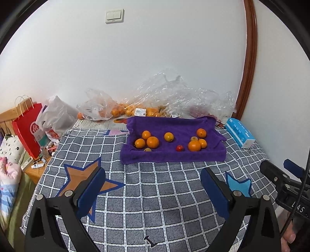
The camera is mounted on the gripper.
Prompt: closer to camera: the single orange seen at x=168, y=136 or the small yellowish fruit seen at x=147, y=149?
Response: the small yellowish fruit

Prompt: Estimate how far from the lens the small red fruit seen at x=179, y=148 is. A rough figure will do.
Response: 38 centimeters

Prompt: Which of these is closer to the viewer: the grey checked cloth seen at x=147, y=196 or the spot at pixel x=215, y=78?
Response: the grey checked cloth seen at x=147, y=196

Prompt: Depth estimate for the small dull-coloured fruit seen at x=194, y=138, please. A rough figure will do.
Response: 41 centimeters

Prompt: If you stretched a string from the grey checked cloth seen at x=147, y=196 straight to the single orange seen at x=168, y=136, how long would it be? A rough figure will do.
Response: 22 centimeters

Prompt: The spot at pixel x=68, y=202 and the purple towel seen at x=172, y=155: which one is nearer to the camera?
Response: the spot at pixel x=68, y=202

